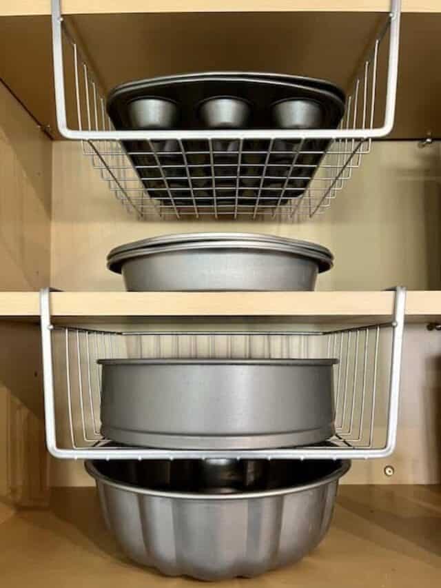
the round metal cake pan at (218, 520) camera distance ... 77.2cm
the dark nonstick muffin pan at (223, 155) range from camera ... 85.6cm
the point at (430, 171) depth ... 109.9cm
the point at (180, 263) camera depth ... 80.0cm
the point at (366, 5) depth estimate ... 78.6cm
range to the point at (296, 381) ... 79.1cm
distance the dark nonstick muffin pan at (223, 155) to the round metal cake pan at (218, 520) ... 34.3cm
